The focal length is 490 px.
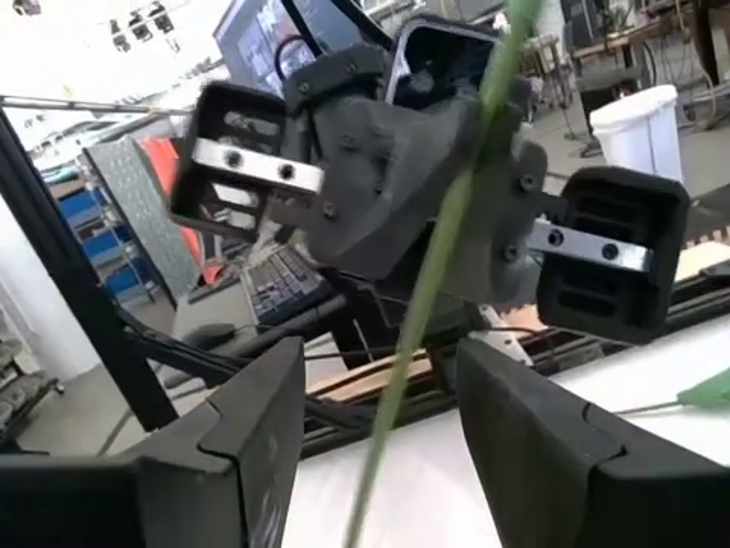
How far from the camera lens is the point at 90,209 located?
4.582m

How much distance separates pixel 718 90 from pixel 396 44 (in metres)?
5.086

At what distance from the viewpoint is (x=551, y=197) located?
0.198 m

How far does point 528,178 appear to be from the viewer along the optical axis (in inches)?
6.79

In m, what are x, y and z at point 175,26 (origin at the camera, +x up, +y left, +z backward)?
(2.177, 1.672, -4.244)

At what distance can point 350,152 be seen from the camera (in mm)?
176

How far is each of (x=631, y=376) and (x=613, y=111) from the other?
3.112 metres

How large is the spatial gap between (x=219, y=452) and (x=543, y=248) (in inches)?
6.33

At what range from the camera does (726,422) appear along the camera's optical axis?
1.452 feet

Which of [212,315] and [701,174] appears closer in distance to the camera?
[212,315]

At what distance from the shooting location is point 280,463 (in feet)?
0.275

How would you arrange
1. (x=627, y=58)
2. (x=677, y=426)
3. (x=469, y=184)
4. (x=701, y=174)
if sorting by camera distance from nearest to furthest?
(x=469, y=184) < (x=677, y=426) < (x=701, y=174) < (x=627, y=58)

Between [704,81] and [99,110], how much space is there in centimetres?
516.2

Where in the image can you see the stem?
(414,326)

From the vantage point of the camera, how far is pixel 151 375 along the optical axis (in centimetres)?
55.3

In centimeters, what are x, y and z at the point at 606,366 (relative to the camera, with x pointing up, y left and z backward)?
(-10.3, -26.8, -56.6)

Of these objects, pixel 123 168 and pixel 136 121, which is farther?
pixel 136 121

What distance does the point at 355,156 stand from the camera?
17.6 cm
